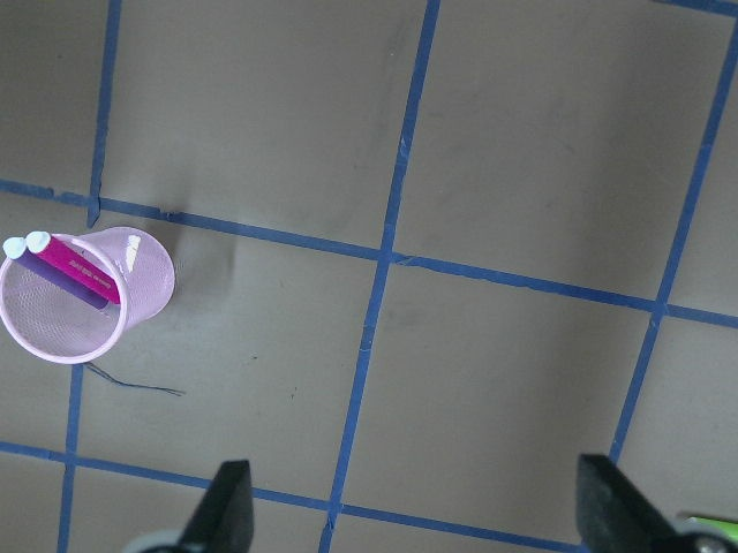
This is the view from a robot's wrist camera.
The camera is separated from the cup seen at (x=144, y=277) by 40 centimetres.
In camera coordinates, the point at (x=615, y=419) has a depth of 47 centimetres.
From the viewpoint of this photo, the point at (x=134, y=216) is 45 centimetres away.
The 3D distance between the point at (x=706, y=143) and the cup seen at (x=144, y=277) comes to 45 centimetres.
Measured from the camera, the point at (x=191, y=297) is 46 centimetres away.
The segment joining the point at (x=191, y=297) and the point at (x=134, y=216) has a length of 8 centimetres.
